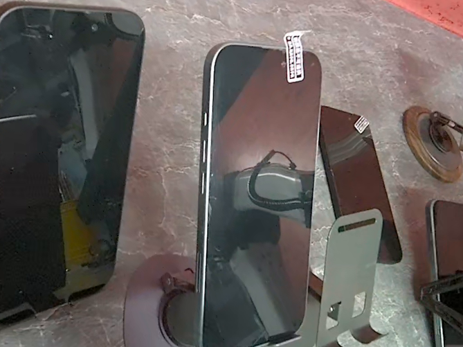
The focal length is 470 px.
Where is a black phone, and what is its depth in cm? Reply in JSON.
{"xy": [64, 55], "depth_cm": 19.8}
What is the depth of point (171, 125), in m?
0.379
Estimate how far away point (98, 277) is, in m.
0.262
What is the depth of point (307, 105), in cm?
24.4
